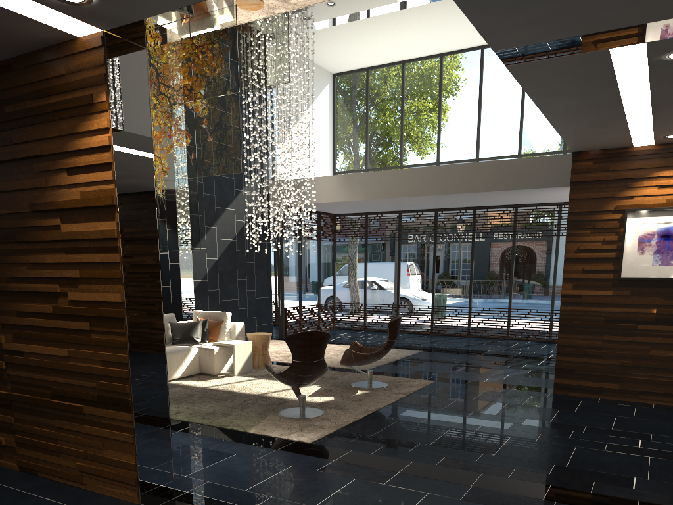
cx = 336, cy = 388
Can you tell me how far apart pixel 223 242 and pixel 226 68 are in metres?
6.43

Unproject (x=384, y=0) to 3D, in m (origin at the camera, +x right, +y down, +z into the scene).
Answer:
(0.81, -6.56, 9.59)

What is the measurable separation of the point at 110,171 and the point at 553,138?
10368 millimetres

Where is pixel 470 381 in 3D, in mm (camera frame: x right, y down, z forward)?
(1846, -105, 7783)

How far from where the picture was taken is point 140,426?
144 inches

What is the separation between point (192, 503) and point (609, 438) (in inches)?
147

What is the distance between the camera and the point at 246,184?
33.1 ft

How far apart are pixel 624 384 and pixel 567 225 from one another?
1963mm

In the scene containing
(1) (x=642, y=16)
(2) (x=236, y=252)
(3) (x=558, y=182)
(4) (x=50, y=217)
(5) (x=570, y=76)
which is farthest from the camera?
(2) (x=236, y=252)

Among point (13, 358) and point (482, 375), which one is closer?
point (13, 358)

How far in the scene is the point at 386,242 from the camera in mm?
13322

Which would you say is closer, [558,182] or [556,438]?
[556,438]

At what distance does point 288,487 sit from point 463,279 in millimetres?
9655

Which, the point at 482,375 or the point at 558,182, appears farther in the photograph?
the point at 558,182

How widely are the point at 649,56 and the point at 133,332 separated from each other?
3.64 metres

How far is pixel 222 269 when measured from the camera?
10.6 metres

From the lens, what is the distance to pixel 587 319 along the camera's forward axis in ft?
21.8

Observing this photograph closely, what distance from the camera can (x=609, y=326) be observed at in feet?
21.4

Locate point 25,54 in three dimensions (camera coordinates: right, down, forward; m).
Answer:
(-1.90, -2.05, 3.47)

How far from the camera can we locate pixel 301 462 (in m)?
4.51

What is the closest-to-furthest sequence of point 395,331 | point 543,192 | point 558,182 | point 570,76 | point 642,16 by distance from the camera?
point 642,16, point 570,76, point 395,331, point 558,182, point 543,192

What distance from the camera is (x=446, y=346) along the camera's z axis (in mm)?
11259

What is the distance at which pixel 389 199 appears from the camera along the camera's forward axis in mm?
10851
